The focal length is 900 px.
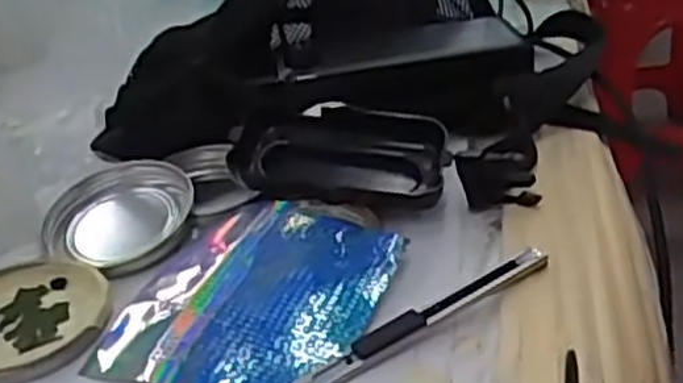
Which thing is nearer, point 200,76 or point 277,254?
point 277,254

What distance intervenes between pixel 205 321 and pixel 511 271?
134 mm

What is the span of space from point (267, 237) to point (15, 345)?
12.2 cm

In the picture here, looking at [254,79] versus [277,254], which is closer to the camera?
[277,254]

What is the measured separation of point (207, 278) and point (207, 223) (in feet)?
0.187

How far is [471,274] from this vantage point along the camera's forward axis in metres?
0.421

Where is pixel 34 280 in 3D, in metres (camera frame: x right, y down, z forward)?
(-0.148, 0.043, 0.435)

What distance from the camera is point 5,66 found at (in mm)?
735

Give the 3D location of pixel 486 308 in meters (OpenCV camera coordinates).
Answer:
(0.062, 0.050, 0.383)

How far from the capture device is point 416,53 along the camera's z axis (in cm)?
54.1

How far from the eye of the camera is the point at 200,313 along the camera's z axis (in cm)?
38.6

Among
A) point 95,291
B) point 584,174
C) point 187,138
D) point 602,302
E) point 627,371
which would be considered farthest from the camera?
point 187,138

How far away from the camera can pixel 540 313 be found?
14.80 inches

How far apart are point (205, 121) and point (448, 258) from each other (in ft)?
0.592

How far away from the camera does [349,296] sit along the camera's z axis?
1.297 feet

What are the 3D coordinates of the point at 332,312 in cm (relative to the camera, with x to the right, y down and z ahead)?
(-0.4, 5.3, 39.0)

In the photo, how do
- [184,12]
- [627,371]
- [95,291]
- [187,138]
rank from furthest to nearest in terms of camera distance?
[184,12]
[187,138]
[95,291]
[627,371]

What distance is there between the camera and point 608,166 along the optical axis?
1.623 ft

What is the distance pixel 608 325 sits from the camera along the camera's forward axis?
0.368m

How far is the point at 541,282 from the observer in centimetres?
39.1

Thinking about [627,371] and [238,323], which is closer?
[627,371]

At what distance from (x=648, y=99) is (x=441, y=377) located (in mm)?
1958

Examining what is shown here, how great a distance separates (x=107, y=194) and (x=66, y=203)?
22mm
